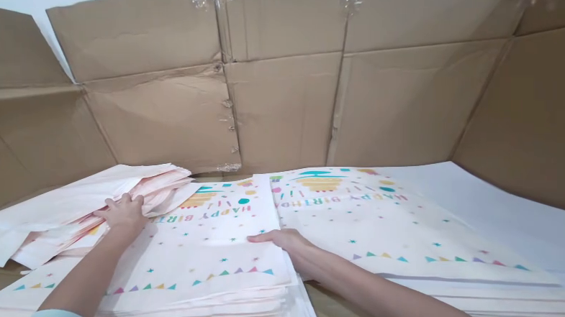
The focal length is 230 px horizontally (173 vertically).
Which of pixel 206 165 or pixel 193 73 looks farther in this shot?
pixel 206 165

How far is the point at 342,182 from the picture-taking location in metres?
0.69

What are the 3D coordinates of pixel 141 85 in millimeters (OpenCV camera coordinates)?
(-406, -282, 598)

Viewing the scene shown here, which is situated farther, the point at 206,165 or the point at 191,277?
the point at 206,165

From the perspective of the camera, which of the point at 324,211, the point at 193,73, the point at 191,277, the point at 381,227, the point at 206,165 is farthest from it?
the point at 206,165

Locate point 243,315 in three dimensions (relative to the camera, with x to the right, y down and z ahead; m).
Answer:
(-0.039, 0.219, 0.216)

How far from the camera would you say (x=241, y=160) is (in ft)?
2.50

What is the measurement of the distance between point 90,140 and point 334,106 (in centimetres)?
76.9

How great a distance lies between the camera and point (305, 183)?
69.3 cm

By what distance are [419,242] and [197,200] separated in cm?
46.1

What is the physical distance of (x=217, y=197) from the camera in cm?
57.4

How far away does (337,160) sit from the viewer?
2.619 ft

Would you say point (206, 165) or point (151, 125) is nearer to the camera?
point (151, 125)

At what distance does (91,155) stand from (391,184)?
0.91 metres

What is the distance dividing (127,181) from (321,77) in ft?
2.04

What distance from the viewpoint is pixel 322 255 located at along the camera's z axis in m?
0.30

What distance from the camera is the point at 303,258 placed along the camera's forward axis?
0.30m

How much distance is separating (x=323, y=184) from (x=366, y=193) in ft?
0.38

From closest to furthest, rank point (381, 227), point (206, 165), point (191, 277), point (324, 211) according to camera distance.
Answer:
point (191, 277) < point (381, 227) < point (324, 211) < point (206, 165)

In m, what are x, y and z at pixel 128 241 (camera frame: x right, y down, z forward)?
(-0.253, 0.183, 0.311)

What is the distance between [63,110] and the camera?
532 millimetres

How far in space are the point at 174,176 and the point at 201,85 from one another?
13.93 inches

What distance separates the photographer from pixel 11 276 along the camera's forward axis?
0.897 ft
